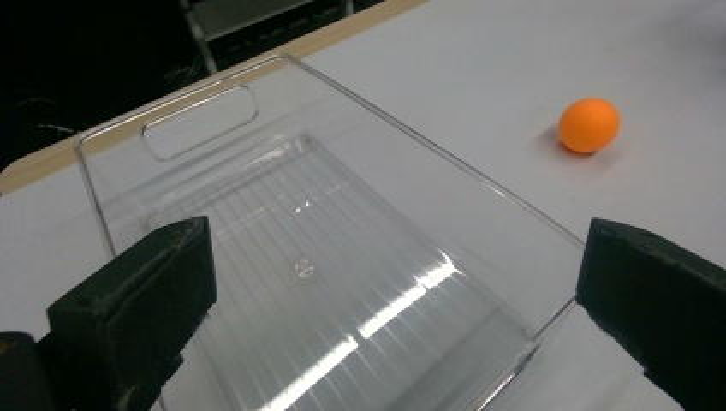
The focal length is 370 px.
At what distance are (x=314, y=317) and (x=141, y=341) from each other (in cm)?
17.0

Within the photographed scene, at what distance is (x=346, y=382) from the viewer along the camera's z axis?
19.8 cm

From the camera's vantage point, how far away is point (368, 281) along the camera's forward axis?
0.780 ft

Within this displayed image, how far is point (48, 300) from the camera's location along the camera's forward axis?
0.829 feet

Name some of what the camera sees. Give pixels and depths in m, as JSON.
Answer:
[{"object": "orange ball", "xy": [589, 125], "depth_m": 0.269}]

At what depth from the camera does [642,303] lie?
0.228ft

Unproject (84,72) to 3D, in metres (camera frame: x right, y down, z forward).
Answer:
(-0.899, -0.430, 1.190)

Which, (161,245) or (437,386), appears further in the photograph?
(437,386)

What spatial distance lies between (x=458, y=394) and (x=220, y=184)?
0.785 ft

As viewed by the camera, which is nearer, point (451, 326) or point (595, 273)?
point (595, 273)

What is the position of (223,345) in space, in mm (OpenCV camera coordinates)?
(-83, 82, 219)

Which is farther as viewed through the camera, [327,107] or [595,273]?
[327,107]

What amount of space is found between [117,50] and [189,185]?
1.165 meters

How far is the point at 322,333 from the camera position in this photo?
0.218 meters

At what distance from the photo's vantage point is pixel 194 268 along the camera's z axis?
0.252 feet

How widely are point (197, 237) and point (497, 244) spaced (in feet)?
0.694

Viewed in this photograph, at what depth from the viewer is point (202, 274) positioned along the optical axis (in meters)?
0.080

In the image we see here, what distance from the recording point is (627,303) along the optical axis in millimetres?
73
